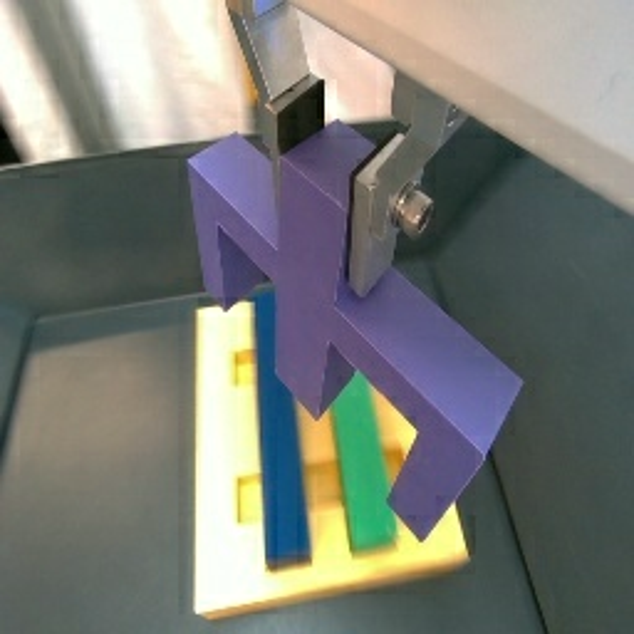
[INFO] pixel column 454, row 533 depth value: 13.1 inches.
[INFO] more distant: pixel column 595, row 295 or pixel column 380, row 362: Pixel column 595, row 295.
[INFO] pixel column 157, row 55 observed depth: 18.2 inches.
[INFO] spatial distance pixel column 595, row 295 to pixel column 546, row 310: 1.7 inches.
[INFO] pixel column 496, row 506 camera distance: 15.5 inches.
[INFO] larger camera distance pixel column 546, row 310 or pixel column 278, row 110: Pixel column 546, row 310.
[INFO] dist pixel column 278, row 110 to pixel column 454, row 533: 12.3 inches.
